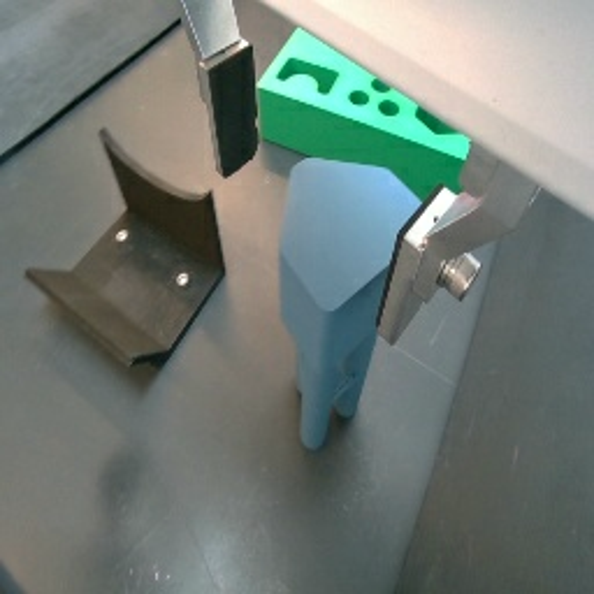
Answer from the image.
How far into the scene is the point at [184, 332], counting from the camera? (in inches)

11.9 in

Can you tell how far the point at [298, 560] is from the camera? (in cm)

23.1 cm

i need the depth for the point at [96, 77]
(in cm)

46.5 cm

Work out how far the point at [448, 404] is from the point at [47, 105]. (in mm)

499 mm

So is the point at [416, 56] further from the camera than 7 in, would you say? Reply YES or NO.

NO

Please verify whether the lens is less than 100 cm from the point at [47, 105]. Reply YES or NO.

YES

